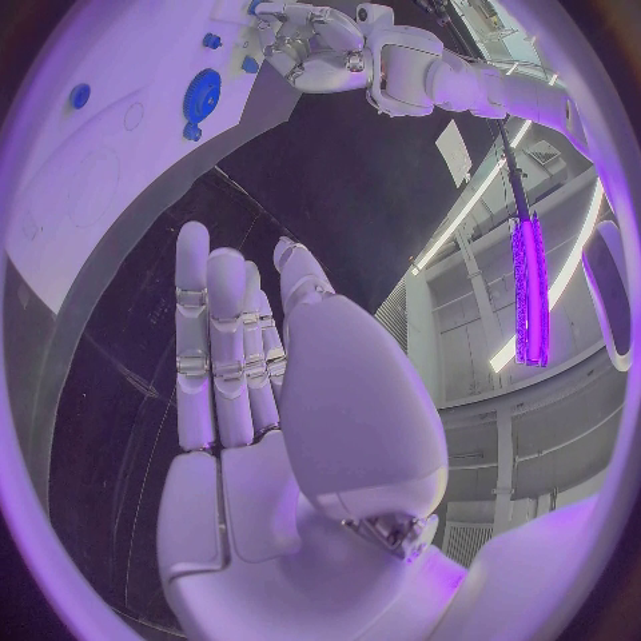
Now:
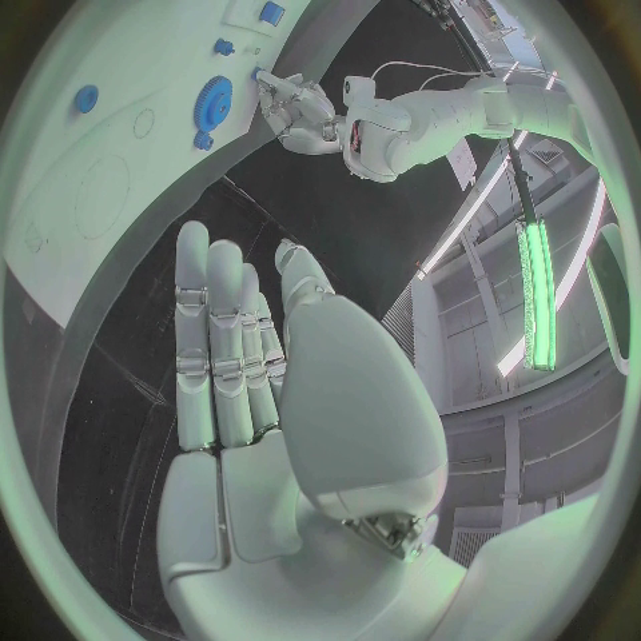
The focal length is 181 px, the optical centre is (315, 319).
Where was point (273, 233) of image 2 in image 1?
[265, 225]
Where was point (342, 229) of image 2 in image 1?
[335, 222]
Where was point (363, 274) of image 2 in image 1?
[356, 268]
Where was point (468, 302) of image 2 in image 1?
[461, 299]
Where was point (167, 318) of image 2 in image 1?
[159, 310]
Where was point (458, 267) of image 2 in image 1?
[452, 264]
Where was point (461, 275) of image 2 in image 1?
[455, 272]
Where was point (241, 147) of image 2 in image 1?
[232, 138]
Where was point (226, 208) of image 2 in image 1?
[219, 201]
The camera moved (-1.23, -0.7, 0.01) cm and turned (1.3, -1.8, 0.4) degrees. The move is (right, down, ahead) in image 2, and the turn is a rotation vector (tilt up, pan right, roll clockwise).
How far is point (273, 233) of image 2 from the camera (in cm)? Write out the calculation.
Match in image 1: (265, 225)
Lens distortion: too large to triangulate
Estimated depth ≈ 87.3 cm
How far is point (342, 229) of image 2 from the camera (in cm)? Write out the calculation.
Match in image 1: (335, 222)
Lens distortion: too large to triangulate
Estimated depth ≈ 95.0 cm
